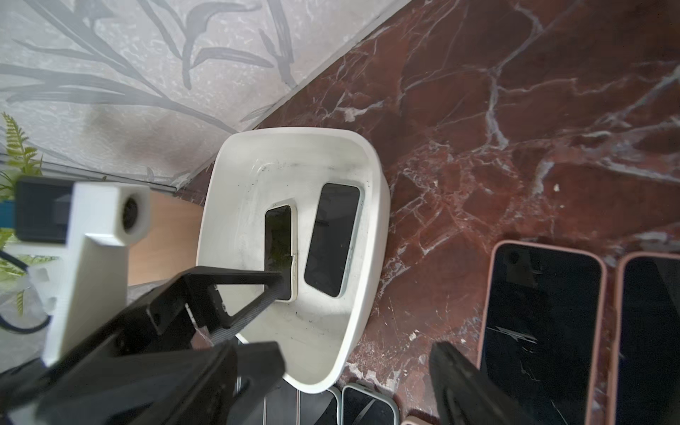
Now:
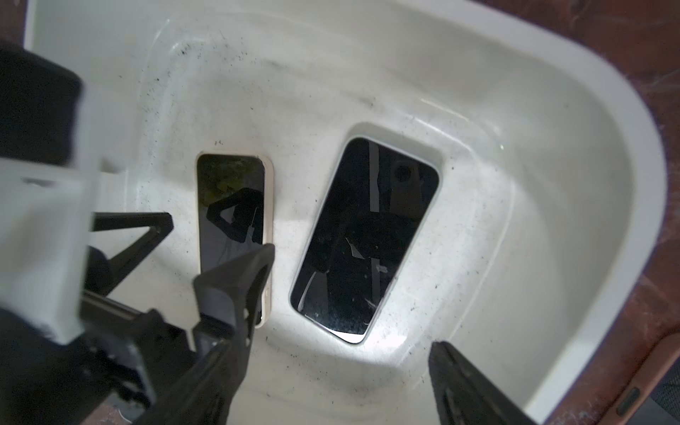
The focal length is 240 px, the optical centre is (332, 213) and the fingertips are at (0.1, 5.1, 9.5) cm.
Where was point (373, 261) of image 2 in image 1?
[339, 243]
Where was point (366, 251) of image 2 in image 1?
[335, 239]
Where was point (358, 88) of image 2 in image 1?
[327, 164]
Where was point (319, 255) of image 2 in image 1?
[315, 248]
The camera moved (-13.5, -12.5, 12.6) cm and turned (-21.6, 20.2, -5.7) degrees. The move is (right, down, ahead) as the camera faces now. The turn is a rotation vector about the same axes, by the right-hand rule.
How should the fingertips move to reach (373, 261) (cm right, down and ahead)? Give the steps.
Same point in image 1: (339, 243)
Lens distortion: small
Corrected for the turn = (339, 243) rotated by (21.6, -20.2, 5.7) degrees = (251, 145)
Disparity in x = 251 - 373 = -122 px
Pixels from centre = 251 - 332 = -81 px
Depth = (focal length · move right - pixels from centre · move ahead) / disparity = (240 · (-13.5) - (-81) · 12.6) / (-122) = (-3240 - (-1020.6)) / (-122) = -2219.4 / (-122) = 18.2 cm
Right of the camera ≈ 3.2 cm
Down from the camera ≈ 3.4 cm
From the fingertips = (right, down, depth) - fingertips = (3.2, 3.4, 18.2) - (0.1, 5.1, 9.5) = (3.1, -1.7, 8.7) cm
Between the fingers? no
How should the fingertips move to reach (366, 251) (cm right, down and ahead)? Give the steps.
Same point in image 1: (335, 239)
Lens distortion: small
Corrected for the turn = (335, 239) rotated by (21.6, -20.2, 5.7) degrees = (247, 140)
Disparity in x = 247 - 366 = -119 px
Pixels from centre = 247 - 332 = -85 px
Depth = (focal length · move right - pixels from centre · move ahead) / disparity = (240 · (-13.5) - (-85) · 12.6) / (-119) = (-3240 - (-1071)) / (-119) = -2169 / (-119) = 18.2 cm
Right of the camera ≈ 2.6 cm
Down from the camera ≈ 2.7 cm
From the fingertips = (right, down, depth) - fingertips = (2.6, 2.7, 18.2) - (0.1, 5.1, 9.5) = (2.5, -2.4, 8.7) cm
Between the fingers? no
